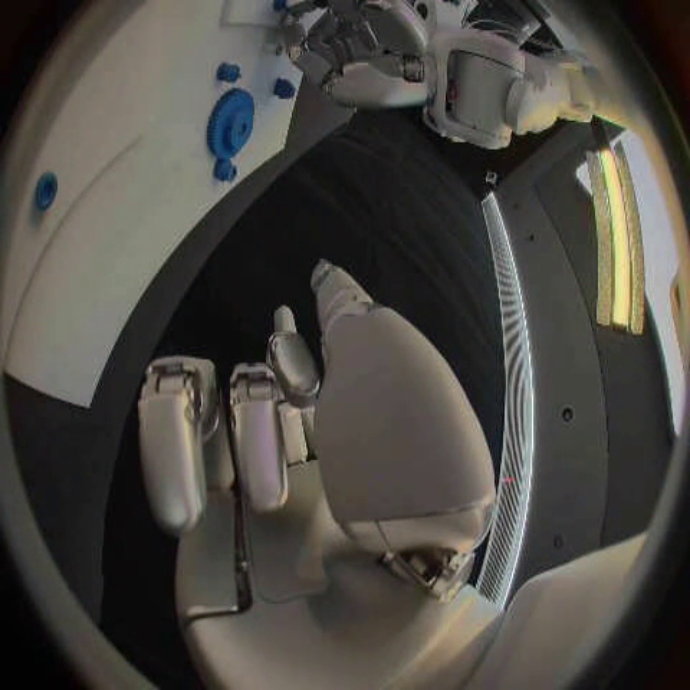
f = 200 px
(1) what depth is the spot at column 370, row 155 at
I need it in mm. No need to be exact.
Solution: 970 millimetres from the camera.
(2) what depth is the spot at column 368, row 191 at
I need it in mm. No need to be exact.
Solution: 862 millimetres from the camera.
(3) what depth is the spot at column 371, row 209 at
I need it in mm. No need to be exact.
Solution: 835 millimetres from the camera.
